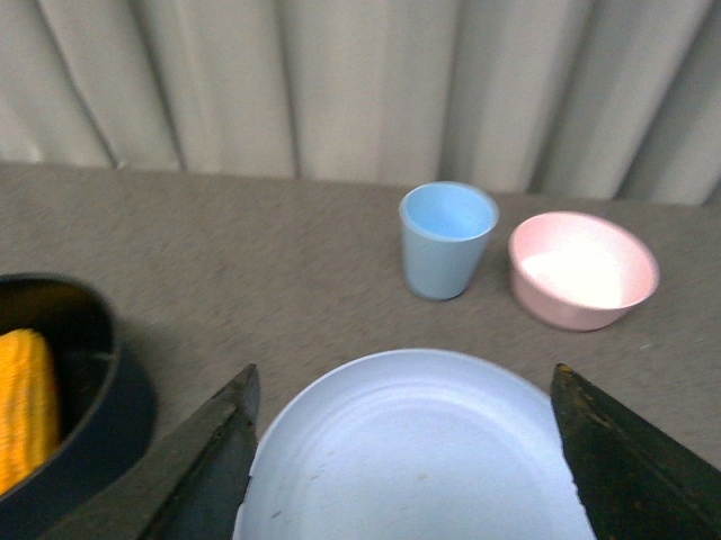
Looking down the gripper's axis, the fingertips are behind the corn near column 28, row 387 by 142 mm.
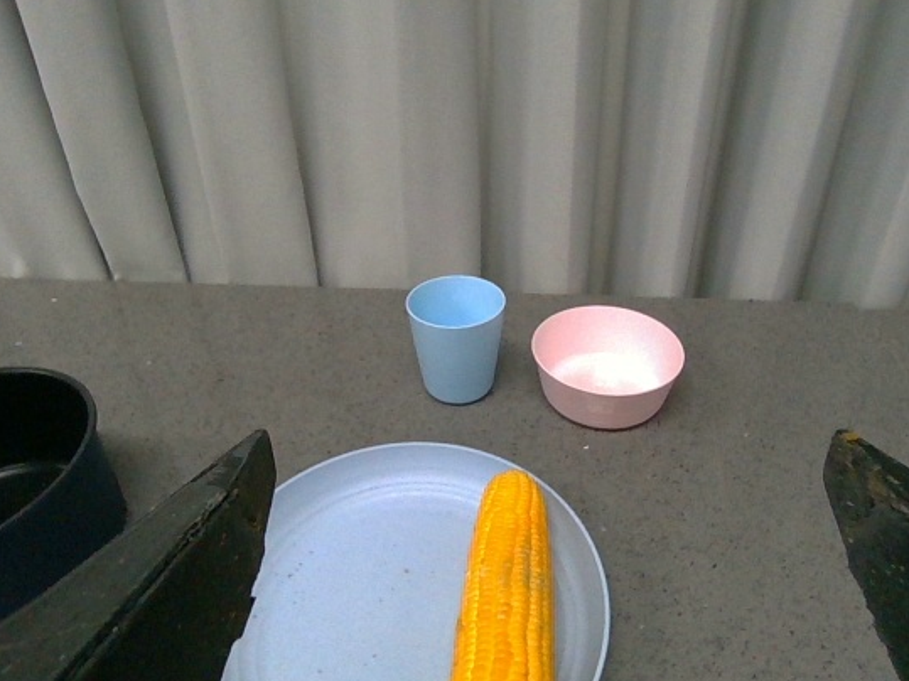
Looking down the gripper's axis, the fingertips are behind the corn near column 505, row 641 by 115 mm.
